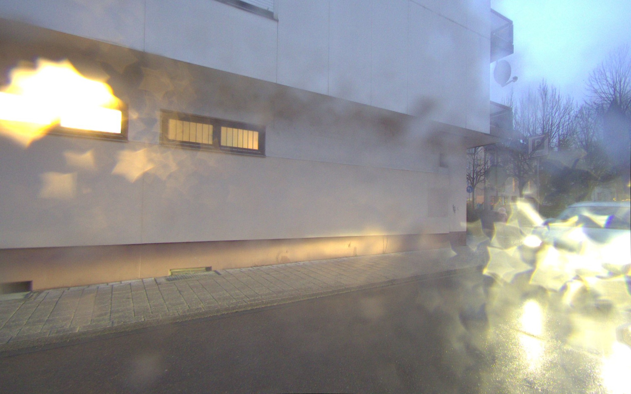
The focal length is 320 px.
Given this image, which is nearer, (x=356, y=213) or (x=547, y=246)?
(x=547, y=246)

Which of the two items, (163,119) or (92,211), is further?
(163,119)

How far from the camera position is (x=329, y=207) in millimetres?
8365

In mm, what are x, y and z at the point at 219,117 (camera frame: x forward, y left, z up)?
(6971, 2123, 1695)

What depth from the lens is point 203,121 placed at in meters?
6.83

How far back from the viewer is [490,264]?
26.6 feet

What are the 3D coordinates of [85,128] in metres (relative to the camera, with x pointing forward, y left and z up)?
(5.73, 4.12, 1.21)

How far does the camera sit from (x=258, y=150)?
7426mm

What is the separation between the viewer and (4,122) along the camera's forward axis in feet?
16.9

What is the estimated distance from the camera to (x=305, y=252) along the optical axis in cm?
801

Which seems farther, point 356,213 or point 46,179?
point 356,213

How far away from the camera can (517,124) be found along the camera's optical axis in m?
13.0

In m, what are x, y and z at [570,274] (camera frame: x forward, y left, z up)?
(6.25, -4.88, -1.40)

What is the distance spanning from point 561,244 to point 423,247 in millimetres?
3998

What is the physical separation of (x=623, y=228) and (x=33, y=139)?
10.7 m

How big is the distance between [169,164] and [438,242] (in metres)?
8.33

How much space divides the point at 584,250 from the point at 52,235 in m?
9.58

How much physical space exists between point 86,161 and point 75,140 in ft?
1.23

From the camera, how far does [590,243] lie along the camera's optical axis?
6160 mm

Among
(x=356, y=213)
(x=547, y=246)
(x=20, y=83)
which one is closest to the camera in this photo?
(x=20, y=83)

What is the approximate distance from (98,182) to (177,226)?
1536 millimetres

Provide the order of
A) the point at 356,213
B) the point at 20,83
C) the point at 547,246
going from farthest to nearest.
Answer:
the point at 356,213 > the point at 547,246 > the point at 20,83

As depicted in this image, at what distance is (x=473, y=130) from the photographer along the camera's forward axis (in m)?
10.9
